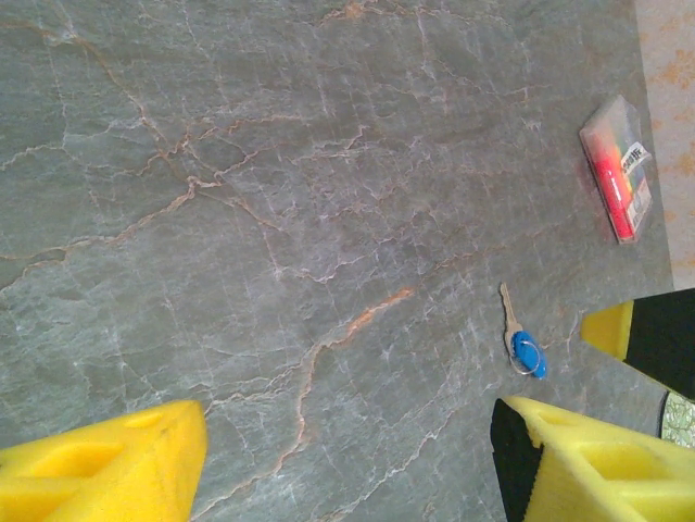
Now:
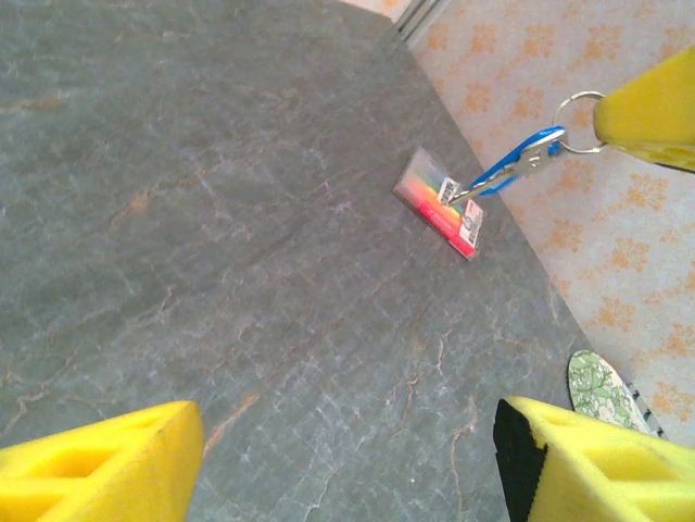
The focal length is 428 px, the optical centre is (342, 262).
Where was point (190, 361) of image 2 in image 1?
[361, 221]
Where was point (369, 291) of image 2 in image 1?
[533, 231]
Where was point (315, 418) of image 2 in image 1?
[455, 342]
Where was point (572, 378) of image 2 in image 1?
[667, 410]
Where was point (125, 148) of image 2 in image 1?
out of view
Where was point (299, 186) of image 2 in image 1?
[501, 79]
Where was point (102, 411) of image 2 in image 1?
[267, 235]
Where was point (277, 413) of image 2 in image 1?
[425, 321]
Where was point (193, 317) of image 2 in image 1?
[376, 172]
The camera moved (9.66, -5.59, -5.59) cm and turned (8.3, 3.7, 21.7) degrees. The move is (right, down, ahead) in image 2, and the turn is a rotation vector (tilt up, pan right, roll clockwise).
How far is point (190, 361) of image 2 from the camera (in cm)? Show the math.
Match in image 1: (361, 221)
Lens distortion: small
With the camera's turn undone = (361, 221) rotated by (-8.3, -3.7, -21.7) degrees = (329, 283)
Parallax in x = 329 - 190 = 139 px
Pixels from centre = 329 - 342 = -13 px
Depth = (focal length × move right - pixels from centre × move ahead) / parallax = (428 × 9.66 - (-13) × (-5.59)) / 139 = (4134.48 - 72.67) / 139 = 4061.81 / 139 = 29.2 cm
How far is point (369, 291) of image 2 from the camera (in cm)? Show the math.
Match in image 1: (533, 231)
Lens distortion: small
With the camera's turn undone = (533, 231) rotated by (-8.3, -3.7, -21.7) degrees = (487, 231)
Parallax in x = 487 - 369 = 118 px
Pixels from centre = 487 - 342 = 145 px
Depth = (focal length × move right - pixels from centre × move ahead) / parallax = (428 × 9.66 - 145 × (-5.59)) / 118 = (4134.48 - (-810.55)) / 118 = 4945.03 / 118 = 41.9 cm
